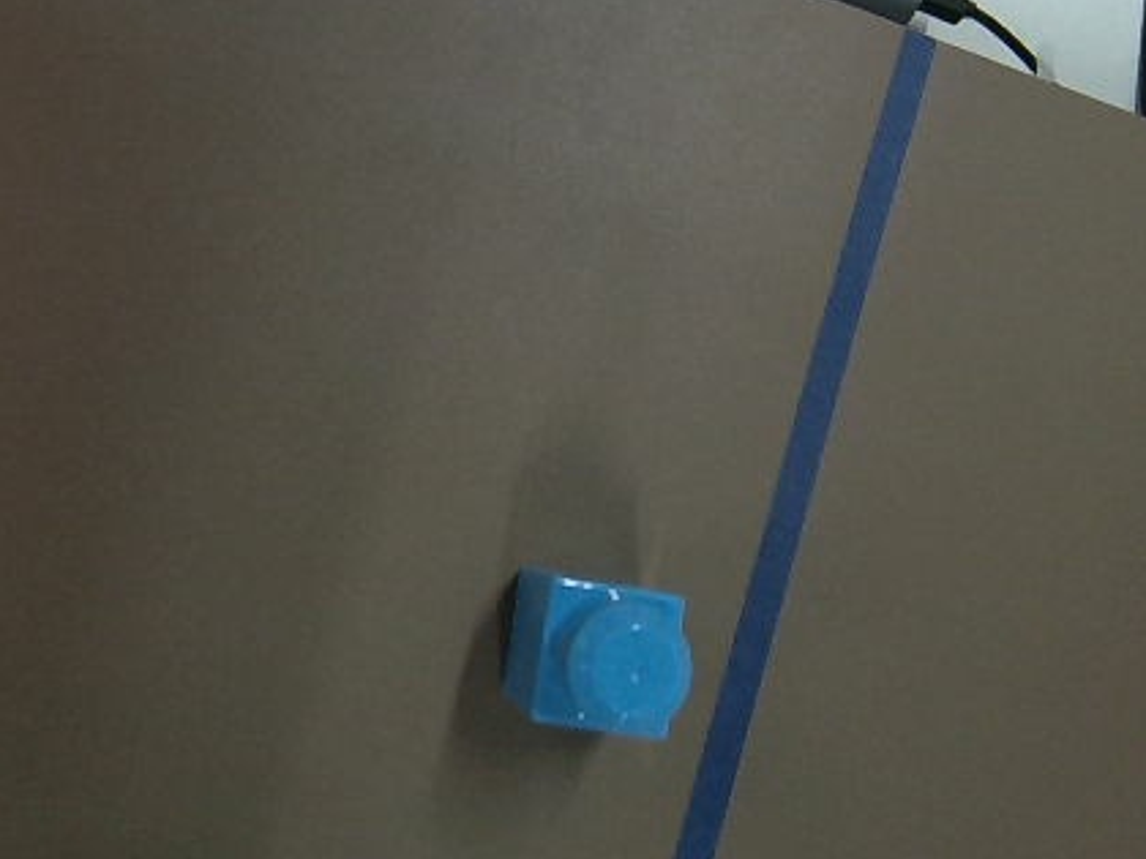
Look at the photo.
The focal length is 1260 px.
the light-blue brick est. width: 3.2 centimetres
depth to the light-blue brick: 26.4 centimetres
